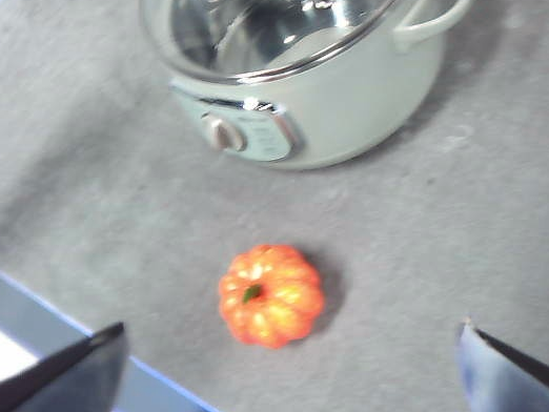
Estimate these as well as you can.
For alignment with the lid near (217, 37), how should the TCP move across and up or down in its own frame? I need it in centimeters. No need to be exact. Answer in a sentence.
The offset is 8 cm to the left and 9 cm up.
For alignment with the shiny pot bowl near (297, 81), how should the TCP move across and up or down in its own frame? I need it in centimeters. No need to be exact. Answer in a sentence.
The offset is 0 cm to the right and 6 cm up.
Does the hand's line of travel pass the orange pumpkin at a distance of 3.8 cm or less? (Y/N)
N
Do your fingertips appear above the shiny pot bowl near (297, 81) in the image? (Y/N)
N.
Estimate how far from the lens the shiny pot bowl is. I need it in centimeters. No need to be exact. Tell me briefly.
33 cm or so.
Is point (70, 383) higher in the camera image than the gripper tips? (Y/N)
N.
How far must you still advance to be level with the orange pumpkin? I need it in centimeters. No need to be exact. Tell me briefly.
20 cm more.
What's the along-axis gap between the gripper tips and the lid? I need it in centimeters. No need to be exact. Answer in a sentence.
The lid is 40 cm ahead.
